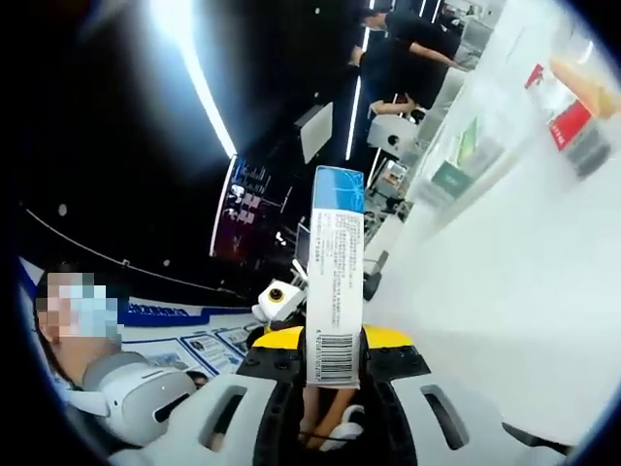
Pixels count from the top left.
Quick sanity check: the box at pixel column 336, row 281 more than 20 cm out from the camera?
No.
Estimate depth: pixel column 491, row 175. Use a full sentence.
The camera sees pixel column 491, row 175 at a depth of 0.197 m.
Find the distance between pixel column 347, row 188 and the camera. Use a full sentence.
The camera is separated from pixel column 347, row 188 by 0.122 m.
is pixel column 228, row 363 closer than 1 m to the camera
No.
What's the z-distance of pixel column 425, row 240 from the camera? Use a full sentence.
Pixel column 425, row 240 is at a depth of 0.379 m.
